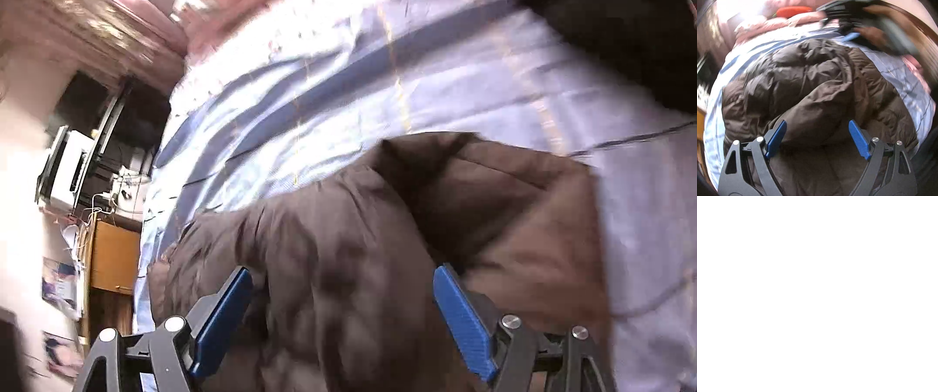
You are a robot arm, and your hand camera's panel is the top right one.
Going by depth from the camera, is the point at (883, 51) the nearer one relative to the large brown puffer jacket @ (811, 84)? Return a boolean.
False
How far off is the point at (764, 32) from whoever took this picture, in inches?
About 27.4 inches.
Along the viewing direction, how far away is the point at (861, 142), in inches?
About 3.1 inches.
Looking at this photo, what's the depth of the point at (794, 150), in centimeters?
About 19.4 centimeters.
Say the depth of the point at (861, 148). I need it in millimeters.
About 74 millimeters.
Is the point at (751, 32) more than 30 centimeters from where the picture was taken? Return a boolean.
True
